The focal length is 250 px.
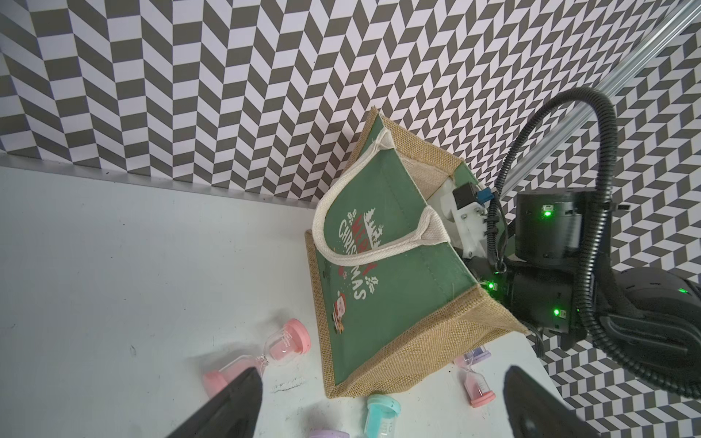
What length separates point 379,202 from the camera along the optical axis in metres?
0.267

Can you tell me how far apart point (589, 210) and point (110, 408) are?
0.424m

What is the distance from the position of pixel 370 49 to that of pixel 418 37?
7.2 centimetres

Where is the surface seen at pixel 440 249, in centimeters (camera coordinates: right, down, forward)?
(6.2, 1.8, 19.6)

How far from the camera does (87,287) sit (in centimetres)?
24.5

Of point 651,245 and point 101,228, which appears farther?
point 651,245

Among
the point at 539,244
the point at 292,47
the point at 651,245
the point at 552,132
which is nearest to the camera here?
the point at 539,244

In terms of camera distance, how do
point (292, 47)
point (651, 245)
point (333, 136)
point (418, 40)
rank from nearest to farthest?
point (292, 47) → point (418, 40) → point (333, 136) → point (651, 245)

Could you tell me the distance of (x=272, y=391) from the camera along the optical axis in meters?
0.272

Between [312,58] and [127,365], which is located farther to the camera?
[312,58]

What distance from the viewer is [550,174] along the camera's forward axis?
65.6 cm

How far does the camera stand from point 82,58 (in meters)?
0.246

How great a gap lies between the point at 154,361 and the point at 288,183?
29.2cm

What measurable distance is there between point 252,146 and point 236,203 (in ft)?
0.289

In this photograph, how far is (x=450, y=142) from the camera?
1.699 ft

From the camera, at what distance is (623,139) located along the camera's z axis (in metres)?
0.540

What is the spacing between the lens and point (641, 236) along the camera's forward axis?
0.516 m

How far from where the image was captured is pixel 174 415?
224 mm

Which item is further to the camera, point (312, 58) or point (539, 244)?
point (312, 58)

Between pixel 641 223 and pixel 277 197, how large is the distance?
752 mm

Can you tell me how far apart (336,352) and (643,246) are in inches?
26.27

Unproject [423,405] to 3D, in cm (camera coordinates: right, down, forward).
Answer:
(9.1, 24.9, 36.3)

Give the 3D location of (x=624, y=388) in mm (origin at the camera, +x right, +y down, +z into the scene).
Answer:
(567, 327, 524)
